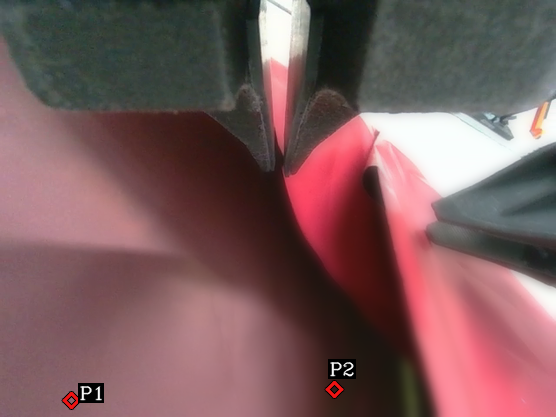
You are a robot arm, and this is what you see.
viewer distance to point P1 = 4.5 in
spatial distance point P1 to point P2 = 4.7 in
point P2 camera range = 6.9 in
